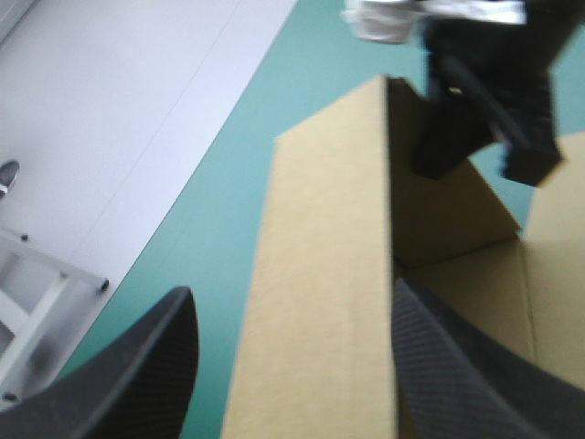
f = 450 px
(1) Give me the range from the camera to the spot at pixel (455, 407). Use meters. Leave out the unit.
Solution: 0.079
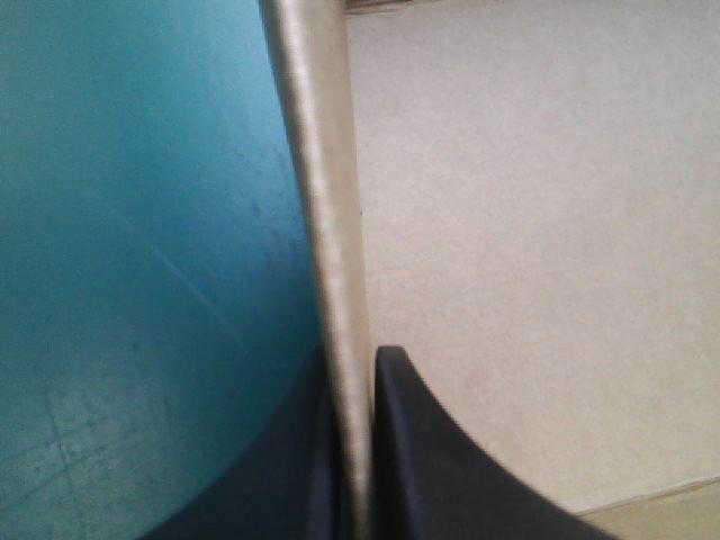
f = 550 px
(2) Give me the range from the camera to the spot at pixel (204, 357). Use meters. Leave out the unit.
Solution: 0.247
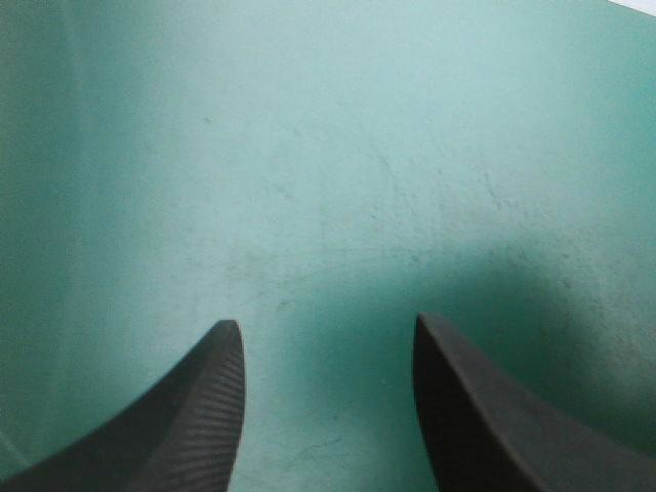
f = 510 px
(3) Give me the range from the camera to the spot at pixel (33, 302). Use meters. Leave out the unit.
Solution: 0.288
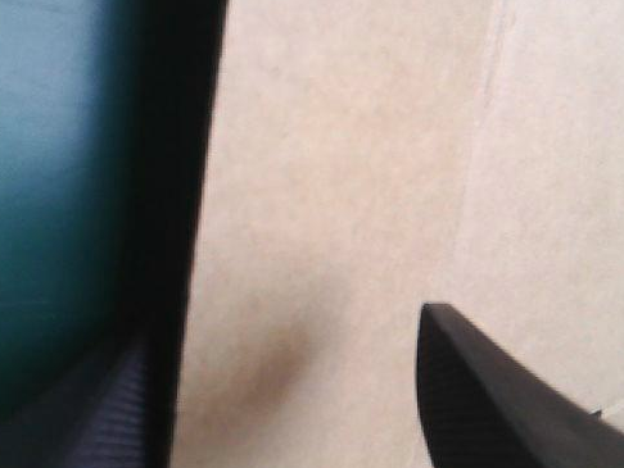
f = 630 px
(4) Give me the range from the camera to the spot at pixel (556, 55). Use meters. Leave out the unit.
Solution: 0.184
